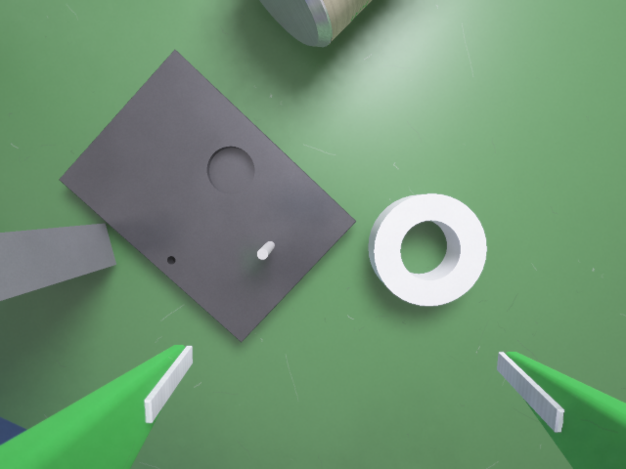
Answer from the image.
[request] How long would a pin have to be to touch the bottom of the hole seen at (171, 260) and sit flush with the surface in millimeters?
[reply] About 8 millimeters.
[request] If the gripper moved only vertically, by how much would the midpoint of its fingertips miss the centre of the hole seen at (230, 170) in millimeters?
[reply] About 89 millimeters.
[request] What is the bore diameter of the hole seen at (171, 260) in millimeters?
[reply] About 5 millimeters.
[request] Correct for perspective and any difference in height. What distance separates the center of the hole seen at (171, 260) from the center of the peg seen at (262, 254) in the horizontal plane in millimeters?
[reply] About 54 millimeters.
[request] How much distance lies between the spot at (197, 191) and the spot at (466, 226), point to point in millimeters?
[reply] About 143 millimeters.
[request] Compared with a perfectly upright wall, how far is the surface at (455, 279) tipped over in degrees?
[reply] About 90 degrees.
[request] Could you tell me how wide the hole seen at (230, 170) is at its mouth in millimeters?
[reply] About 25 millimeters.
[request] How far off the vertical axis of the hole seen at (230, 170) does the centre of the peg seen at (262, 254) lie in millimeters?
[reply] About 45 millimeters.
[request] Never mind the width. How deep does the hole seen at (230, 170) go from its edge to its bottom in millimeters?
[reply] About 5 millimeters.
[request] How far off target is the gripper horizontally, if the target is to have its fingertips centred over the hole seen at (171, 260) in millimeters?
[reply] About 89 millimeters.
